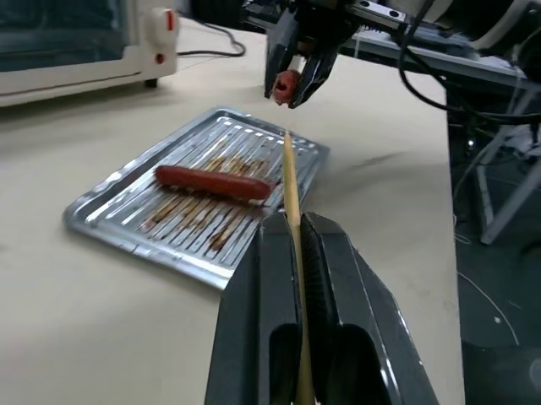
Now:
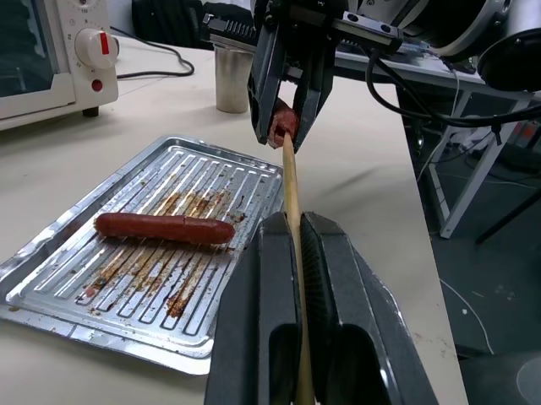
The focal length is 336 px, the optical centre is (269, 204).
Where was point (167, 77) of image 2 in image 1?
[220, 56]
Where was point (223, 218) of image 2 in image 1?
[262, 181]
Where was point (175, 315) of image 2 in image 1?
[215, 250]
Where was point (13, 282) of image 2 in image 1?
[90, 209]
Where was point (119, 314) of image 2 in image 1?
[171, 243]
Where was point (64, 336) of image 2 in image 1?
[128, 251]
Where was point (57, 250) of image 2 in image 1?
[124, 190]
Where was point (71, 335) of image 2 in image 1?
[134, 251]
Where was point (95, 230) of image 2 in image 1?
[153, 178]
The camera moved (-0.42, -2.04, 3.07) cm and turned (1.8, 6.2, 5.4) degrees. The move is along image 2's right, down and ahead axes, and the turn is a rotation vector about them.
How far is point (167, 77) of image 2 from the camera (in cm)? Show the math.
Same point in image 1: (220, 56)
Lens distortion: small
Without the rotation = (220, 56) rotated by (-1.8, -6.2, -5.4) degrees = (170, 72)
Parallax in y = 72 − 77 = -5 px, too small to triangulate
Depth by eye ≈ 57.8 cm
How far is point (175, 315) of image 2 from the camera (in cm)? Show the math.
Same point in image 1: (215, 250)
Lens distortion: small
Without the rotation = (215, 250) rotated by (-1.8, -6.2, -5.4) degrees = (182, 269)
Parallax in y = 269 − 315 = -46 px
Pixels from centre = 269 − 204 = 65 px
Depth = (focal length × move down − pixels from centre × move ahead) ÷ parallax = (336 × (-2.04) − 65 × 3.07) ÷ (-46) = (-685.44 − 199.55) ÷ (-46) = -884.99 ÷ (-46) = 19.2 cm
